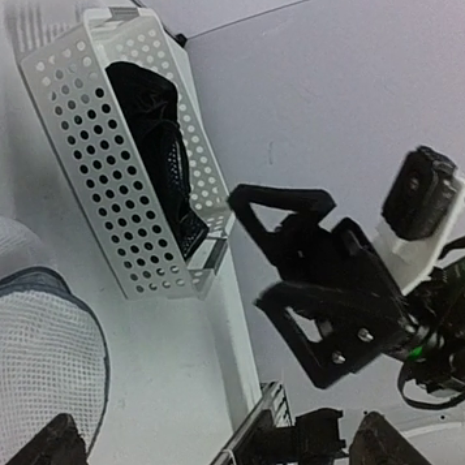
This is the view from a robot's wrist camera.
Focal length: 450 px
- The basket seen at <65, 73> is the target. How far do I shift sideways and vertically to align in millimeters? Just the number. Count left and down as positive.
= (136, -42)
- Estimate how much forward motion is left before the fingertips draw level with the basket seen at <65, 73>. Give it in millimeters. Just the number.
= 314
